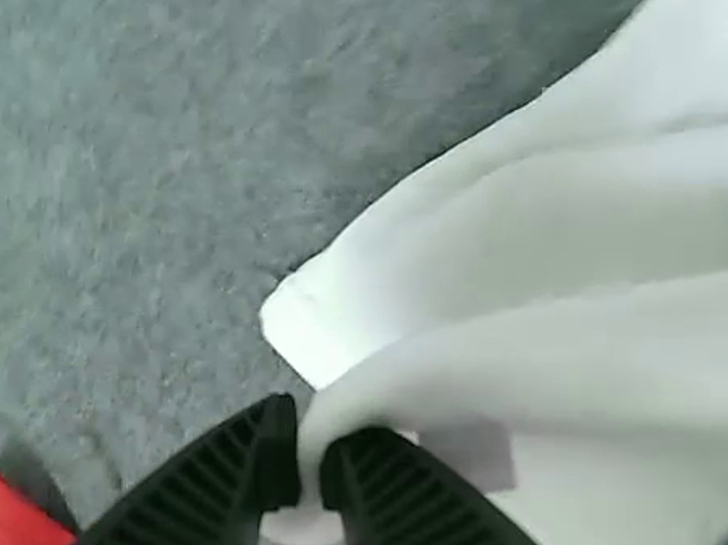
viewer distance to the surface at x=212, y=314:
26.7 centimetres
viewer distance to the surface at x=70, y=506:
27.3 centimetres
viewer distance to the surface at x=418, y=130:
25.1 centimetres
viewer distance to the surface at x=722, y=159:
20.2 centimetres
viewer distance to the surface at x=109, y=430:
27.3 centimetres
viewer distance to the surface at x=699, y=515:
19.2 centimetres
